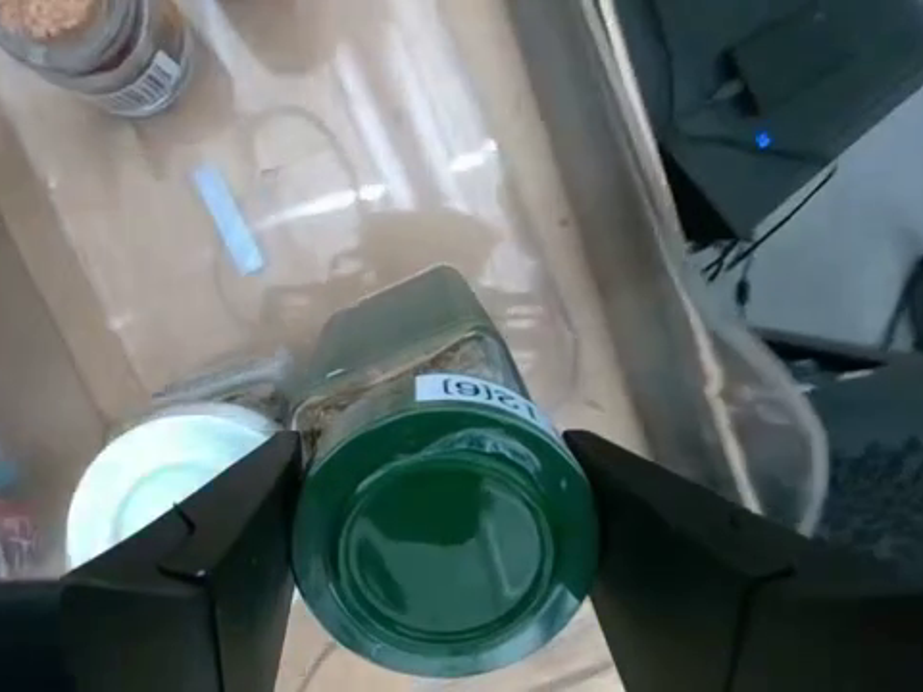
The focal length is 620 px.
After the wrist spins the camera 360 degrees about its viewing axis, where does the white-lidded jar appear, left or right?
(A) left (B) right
A

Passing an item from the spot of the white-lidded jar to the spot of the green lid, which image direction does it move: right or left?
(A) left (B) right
B

